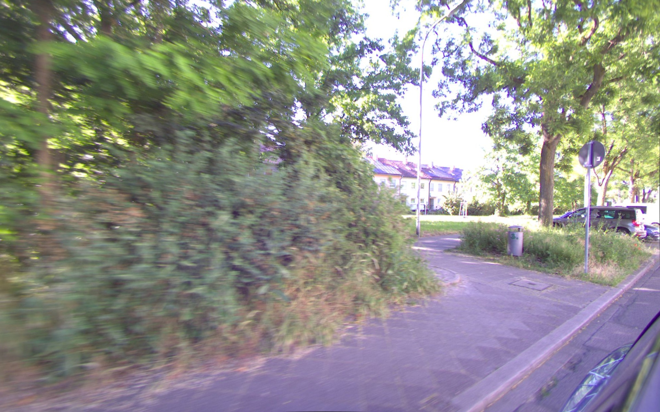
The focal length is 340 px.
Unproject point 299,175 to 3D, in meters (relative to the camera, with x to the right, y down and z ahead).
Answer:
(-0.33, -0.33, 4.32)

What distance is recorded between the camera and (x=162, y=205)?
2.99 meters

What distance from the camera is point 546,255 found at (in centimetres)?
861

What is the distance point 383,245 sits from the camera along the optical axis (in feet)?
17.0

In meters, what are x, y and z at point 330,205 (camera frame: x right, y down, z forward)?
(0.06, 0.05, 4.49)

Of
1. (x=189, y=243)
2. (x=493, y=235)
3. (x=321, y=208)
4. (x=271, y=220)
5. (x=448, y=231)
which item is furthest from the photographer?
(x=448, y=231)

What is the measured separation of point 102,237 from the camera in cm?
290

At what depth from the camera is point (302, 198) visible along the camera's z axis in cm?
352

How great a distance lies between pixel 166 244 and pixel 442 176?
66.5 m

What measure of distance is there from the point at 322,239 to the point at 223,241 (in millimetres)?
1260

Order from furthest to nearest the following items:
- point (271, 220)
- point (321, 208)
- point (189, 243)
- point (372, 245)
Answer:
point (372, 245) > point (321, 208) > point (271, 220) > point (189, 243)

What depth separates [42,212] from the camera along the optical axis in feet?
9.01

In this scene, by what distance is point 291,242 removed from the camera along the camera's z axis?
4.09 meters

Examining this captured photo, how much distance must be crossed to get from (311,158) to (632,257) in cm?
950

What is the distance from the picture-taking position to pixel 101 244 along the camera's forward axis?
3.04 m

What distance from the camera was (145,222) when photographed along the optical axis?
3.05m

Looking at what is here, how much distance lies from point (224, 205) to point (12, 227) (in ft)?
5.46

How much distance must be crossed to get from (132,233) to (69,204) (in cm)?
50

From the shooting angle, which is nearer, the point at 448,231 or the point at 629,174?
the point at 448,231

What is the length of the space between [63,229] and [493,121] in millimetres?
12353

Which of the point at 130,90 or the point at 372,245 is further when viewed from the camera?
the point at 372,245

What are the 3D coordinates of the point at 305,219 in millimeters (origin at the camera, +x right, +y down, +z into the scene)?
(-231, 189, 3910)

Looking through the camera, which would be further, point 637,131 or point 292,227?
point 637,131
